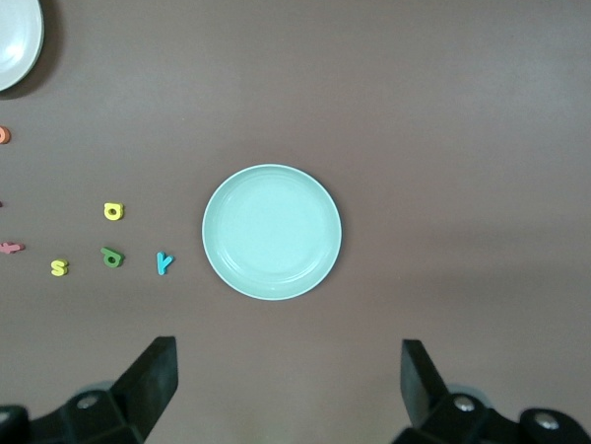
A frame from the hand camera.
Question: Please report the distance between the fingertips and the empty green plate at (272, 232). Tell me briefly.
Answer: Distance from the claw tips to the empty green plate at (272, 232) is estimated at 40.6cm.

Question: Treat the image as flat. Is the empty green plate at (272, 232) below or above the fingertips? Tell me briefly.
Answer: In the image, the empty green plate at (272, 232) is above the fingertips.

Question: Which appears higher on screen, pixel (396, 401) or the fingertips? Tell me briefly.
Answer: The fingertips are higher in the photo.

